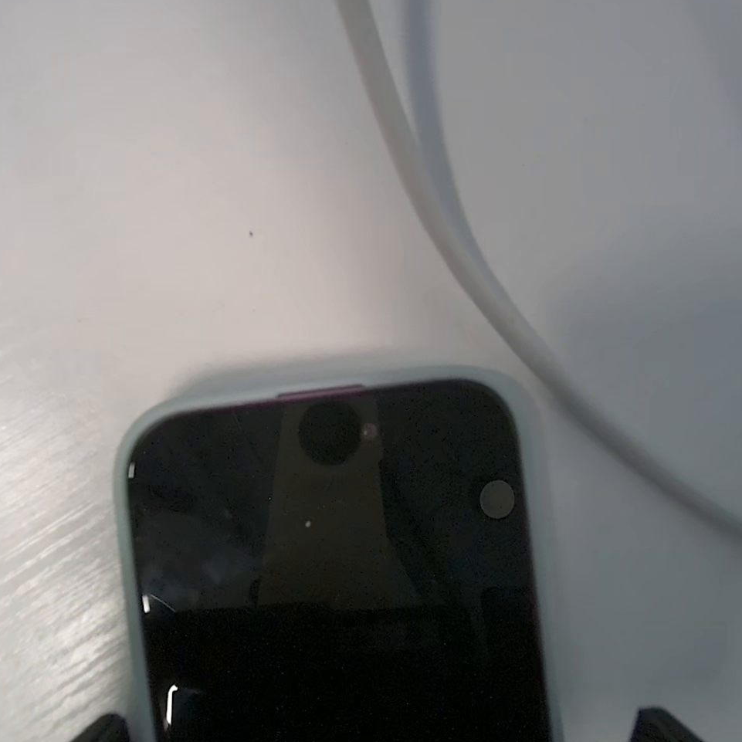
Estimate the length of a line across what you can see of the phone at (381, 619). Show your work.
Physical span ≈ 7.1 cm
Opposite edges: (131, 639), (539, 608)
Apparent span = √((539 − 131)² + (639 − 608)²) = 409 px
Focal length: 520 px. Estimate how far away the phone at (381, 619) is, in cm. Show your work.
Distance from the camera = focal length × physical span ÷ apparent span = 520 × 7.1 ÷ 409 = 9.0 cm
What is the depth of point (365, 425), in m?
0.091
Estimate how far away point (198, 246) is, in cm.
9.6
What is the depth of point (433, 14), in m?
0.101
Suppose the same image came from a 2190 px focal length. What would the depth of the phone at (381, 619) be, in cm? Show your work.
Distance from the camera = focal length × physical span ÷ apparent span = 2190 × 7.1 ÷ 409 = 38.0 cm
